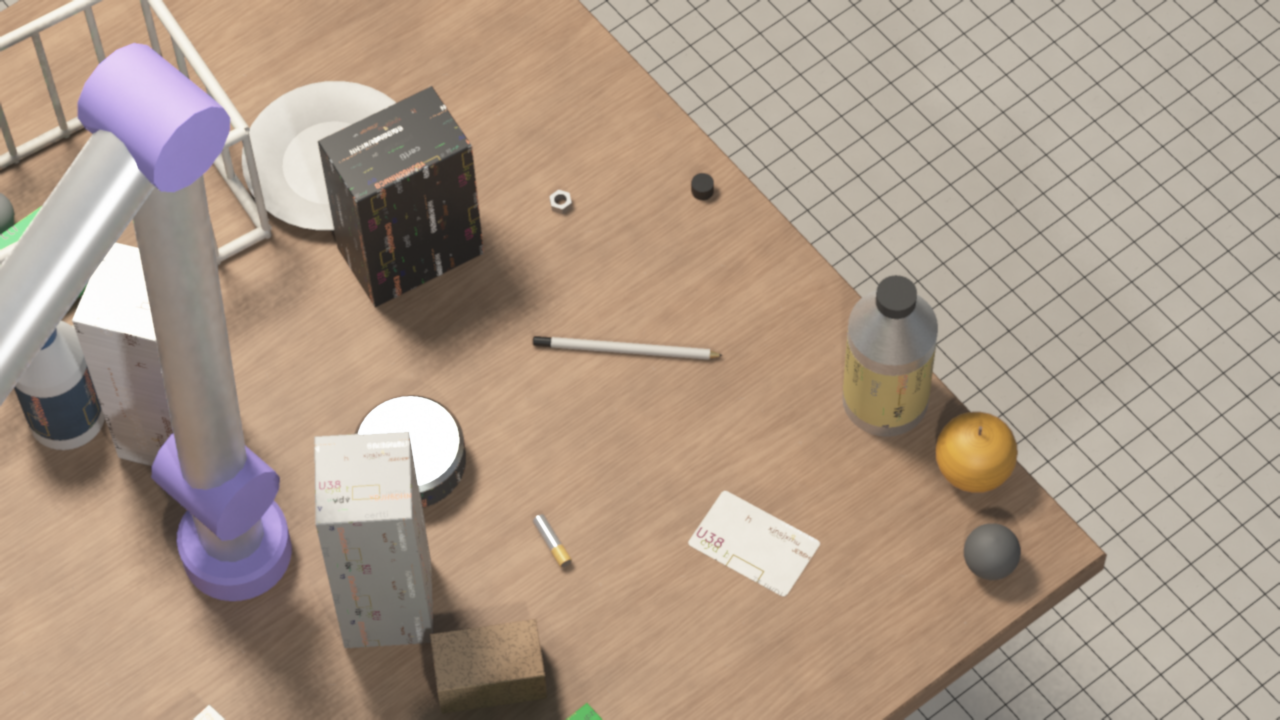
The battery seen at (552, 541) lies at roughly 2.41 m from the camera.
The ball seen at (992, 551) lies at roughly 2.37 m from the camera.
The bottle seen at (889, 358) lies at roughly 2.36 m from the camera.
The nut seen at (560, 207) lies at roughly 2.56 m from the camera.
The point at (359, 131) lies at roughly 2.42 m from the camera.
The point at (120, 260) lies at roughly 2.30 m from the camera.
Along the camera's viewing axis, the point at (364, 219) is 2.41 m out.
